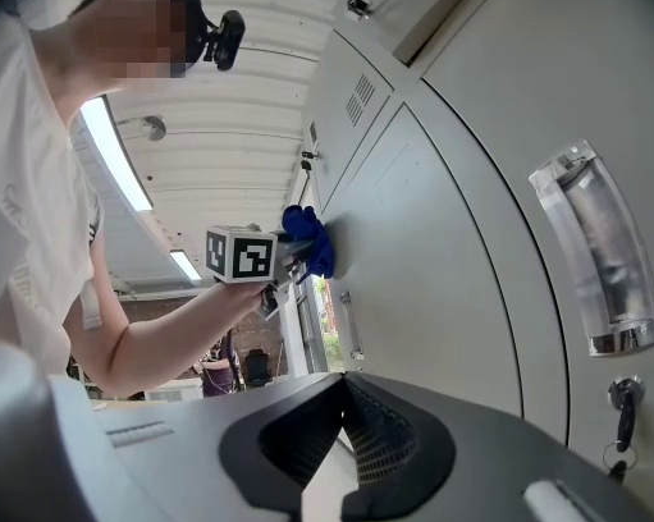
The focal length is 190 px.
Please tell me the depth of the spot at (315, 427) as seen from the camera.
A: 120 mm B: 70 mm
Answer:
B
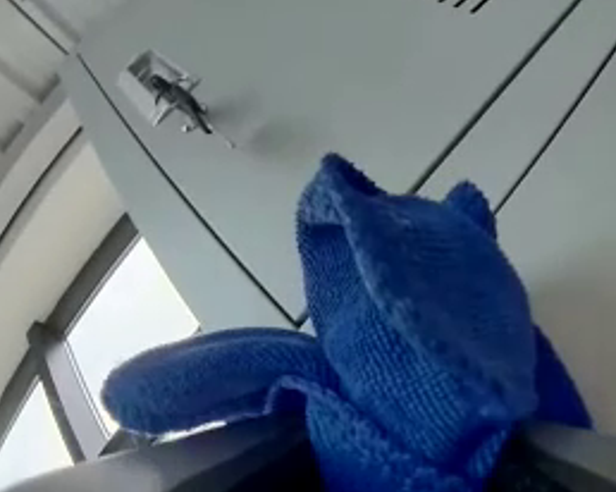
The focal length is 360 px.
Please tell me the depth of the spot at (562, 459) as seen from the camera.
A: 58 mm B: 195 mm C: 106 mm
Answer:
A
